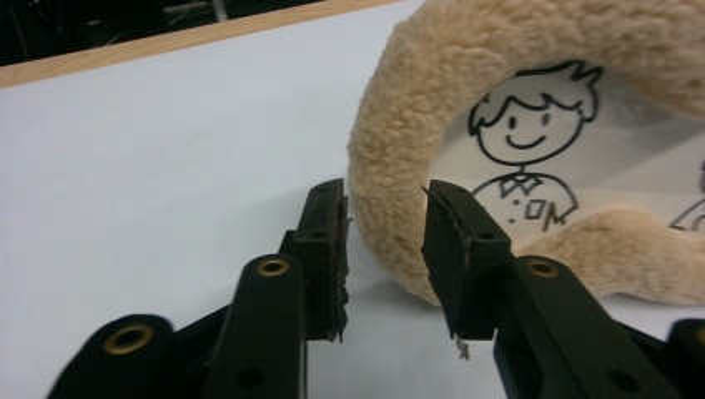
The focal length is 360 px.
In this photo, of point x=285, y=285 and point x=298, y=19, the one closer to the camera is point x=285, y=285.
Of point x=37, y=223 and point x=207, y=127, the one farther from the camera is point x=207, y=127.
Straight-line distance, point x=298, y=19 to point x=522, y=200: 31.7 cm.
